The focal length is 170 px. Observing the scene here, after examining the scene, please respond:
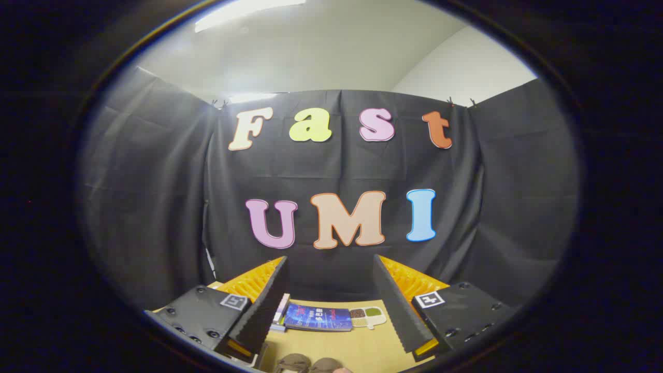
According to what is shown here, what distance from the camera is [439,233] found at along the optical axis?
2.592 feet

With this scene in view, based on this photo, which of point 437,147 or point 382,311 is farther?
point 437,147

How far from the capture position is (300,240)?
2.695 ft

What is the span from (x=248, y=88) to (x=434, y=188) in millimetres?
2192

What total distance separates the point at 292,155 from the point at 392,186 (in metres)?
0.546

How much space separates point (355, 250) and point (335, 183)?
0.396m

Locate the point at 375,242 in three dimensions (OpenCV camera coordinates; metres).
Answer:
(0.197, 0.280, 0.805)

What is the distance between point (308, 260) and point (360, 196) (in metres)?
0.462

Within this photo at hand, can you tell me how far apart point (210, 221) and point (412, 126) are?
1.379m

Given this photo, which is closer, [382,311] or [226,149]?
[382,311]

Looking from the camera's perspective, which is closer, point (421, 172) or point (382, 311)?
point (382, 311)

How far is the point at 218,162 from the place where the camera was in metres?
0.857

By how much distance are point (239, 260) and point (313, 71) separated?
2212mm

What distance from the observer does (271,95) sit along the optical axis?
0.889 m

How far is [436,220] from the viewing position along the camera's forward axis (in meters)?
0.802

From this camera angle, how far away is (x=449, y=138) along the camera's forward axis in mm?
834

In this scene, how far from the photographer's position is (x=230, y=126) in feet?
2.868

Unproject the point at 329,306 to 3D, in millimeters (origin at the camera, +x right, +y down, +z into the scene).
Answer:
(-30, 611, 633)

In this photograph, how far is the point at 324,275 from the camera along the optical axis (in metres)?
0.805

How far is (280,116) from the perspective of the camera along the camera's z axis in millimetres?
869

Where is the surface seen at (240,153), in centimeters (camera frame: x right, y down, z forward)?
(-56.4, -27.3, 86.2)
